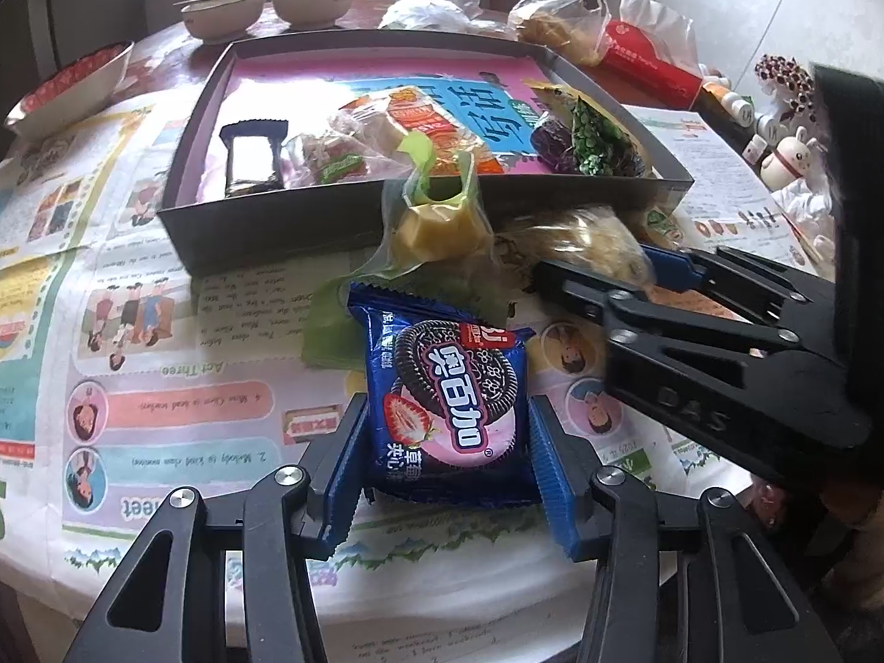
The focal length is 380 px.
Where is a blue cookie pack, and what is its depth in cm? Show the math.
Pixel: (446, 379)
Edge pixels: (369, 397), (526, 391)
Span in the image = sqrt((526 - 369)**2 + (397 - 391)**2) = 157 px
True span ~ 4.8 cm
Distance from the camera = focal length * true span / span in the image = 380 * 4.8 / 157 = 11.6 cm
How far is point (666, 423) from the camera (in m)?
0.09
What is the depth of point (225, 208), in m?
0.12
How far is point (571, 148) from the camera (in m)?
0.20
